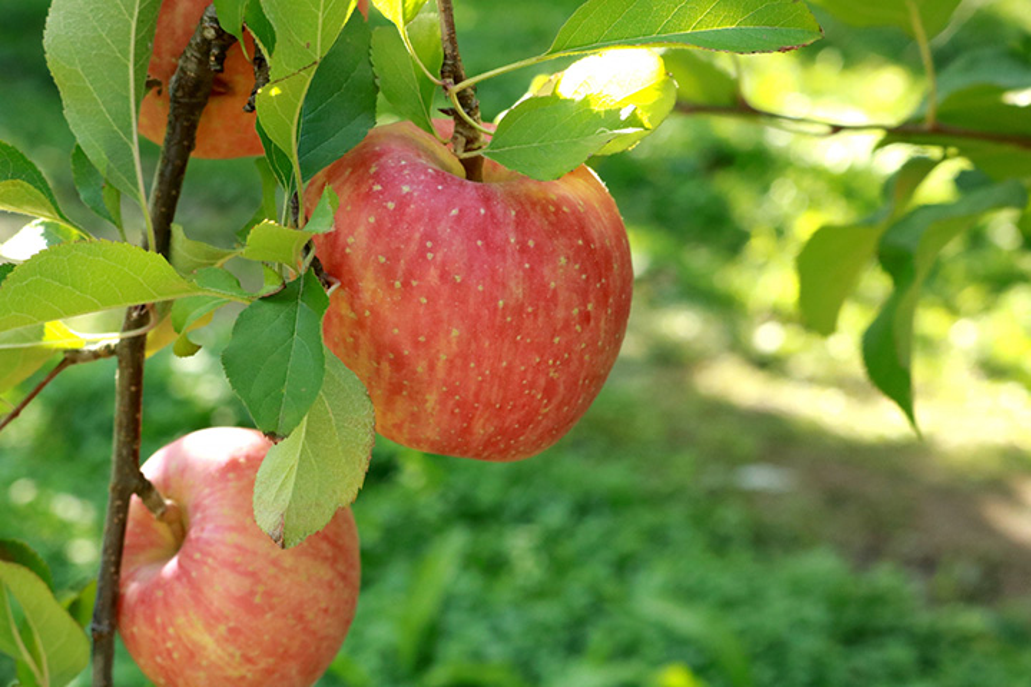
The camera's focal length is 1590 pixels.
### Where along the depth axis is the dark brown branch at (x=185, y=120), counting from the camera? Answer in a sentence.
In camera coordinates, the dark brown branch at (x=185, y=120) has a depth of 40.1 cm.

### how far is the green leaf at (x=912, y=272) from the dark brown branch at (x=185, y=120) in real life
Answer in a sentence.
In the real scene, the dark brown branch at (x=185, y=120) and the green leaf at (x=912, y=272) are separated by 28.8 cm, point to point.

### Need to know the nearer one: the ripe apple on branch at (x=470, y=295) or the green leaf at (x=912, y=272). Answer in a sentence.
Comparing the ripe apple on branch at (x=470, y=295) with the green leaf at (x=912, y=272), the nearer to the camera is the ripe apple on branch.

### The ripe apple on branch at (x=470, y=295) from the surface at (x=898, y=358), distance? Reply in plain English.
Straight-line distance, the ripe apple on branch at (x=470, y=295) to the surface at (x=898, y=358): 25.0 cm.

### Which of these is closer to the viewer: the surface at (x=269, y=568) or the surface at (x=898, y=358)? Answer in a sentence.
Between the surface at (x=269, y=568) and the surface at (x=898, y=358), the one that comes first in depth is the surface at (x=269, y=568).

### Tell me which of the surface at (x=338, y=470) and the surface at (x=206, y=540) sits nearer to the lens. Answer in a sentence.
Between the surface at (x=338, y=470) and the surface at (x=206, y=540), the one more in the foreground is the surface at (x=338, y=470).

